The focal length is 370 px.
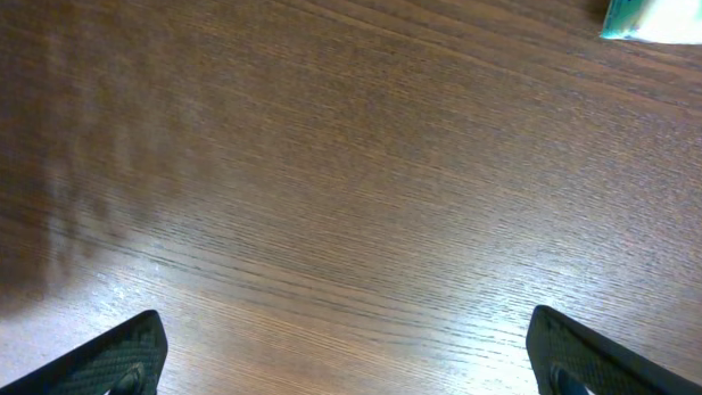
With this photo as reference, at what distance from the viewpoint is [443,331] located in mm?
222

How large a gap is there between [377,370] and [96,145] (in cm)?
21.7

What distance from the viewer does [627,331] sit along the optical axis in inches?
8.11

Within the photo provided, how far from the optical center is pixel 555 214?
0.187 meters

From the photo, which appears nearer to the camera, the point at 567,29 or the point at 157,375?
the point at 157,375

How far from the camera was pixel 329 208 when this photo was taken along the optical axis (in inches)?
7.95

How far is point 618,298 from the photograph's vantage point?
0.200 meters

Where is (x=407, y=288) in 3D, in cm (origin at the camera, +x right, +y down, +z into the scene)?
(3.3, 5.3, 21.4)

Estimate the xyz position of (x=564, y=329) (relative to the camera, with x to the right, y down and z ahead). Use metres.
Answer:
(0.047, 0.029, 0.080)

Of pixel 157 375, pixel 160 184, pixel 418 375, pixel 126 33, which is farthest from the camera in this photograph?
pixel 418 375

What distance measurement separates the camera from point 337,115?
0.600 ft

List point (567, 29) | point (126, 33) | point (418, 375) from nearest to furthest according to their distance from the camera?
point (567, 29), point (126, 33), point (418, 375)

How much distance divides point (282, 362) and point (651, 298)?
0.221m

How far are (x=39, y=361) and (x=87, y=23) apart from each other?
0.846 feet

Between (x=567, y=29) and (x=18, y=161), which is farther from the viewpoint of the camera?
(x=18, y=161)

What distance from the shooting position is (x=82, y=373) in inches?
2.61

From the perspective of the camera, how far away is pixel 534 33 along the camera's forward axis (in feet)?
0.522

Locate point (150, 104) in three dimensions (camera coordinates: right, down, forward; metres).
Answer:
(-0.106, -0.049, 0.193)

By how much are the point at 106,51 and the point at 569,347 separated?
0.750 ft

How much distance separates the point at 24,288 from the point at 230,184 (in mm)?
182

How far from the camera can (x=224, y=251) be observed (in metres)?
0.221

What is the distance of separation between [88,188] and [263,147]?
0.115 m

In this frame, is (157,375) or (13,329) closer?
(157,375)
